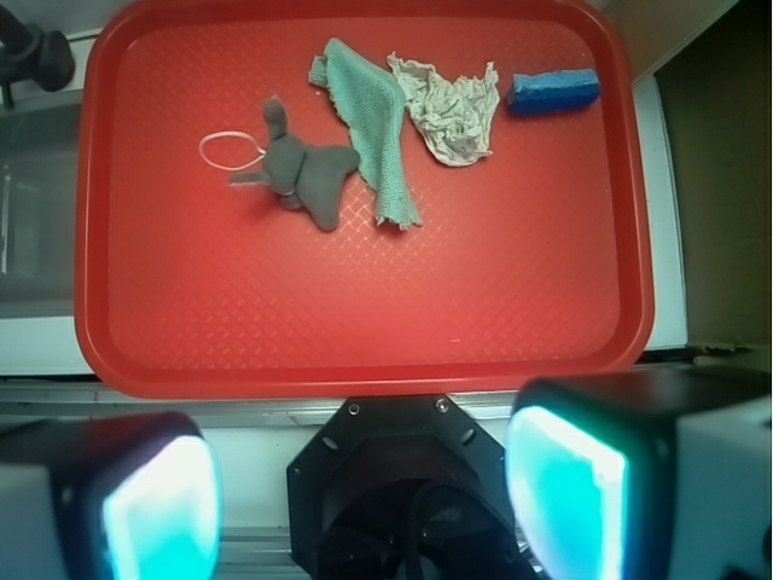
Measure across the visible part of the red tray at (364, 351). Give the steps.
True span ≈ 40.3 cm
Edges: (79, 199), (644, 199)
Apparent span = 644 - 79 = 565 px
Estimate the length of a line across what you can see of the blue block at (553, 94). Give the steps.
True span ≈ 3.0 cm
Edges: (552, 71), (555, 113)
Apparent span = √((555 - 552)² + (113 - 71)²) = 42 px
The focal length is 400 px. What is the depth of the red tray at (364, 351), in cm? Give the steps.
Depth = focal length · true span / apparent span = 400 · 40.3 / 565 = 28.5 cm
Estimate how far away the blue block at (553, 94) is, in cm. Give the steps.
Depth = focal length · true span / apparent span = 400 · 3.0 / 42 = 28.6 cm
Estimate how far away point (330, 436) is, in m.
0.27
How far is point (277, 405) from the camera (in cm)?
28.1
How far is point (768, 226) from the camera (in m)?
0.22
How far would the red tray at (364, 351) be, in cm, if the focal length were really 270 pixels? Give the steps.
Depth = focal length · true span / apparent span = 270 · 40.3 / 565 = 19.3 cm
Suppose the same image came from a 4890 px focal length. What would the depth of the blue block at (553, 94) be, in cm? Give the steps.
Depth = focal length · true span / apparent span = 4890 · 3.0 / 42 = 349.3 cm
